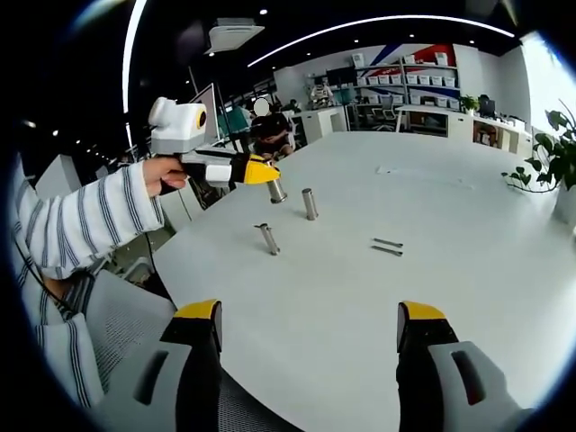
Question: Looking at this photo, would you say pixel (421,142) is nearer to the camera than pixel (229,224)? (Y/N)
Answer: N.

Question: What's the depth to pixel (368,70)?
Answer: 375.3 cm.

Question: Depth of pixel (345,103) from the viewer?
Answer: 360.8 cm.

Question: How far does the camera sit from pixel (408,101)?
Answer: 357.6 cm.

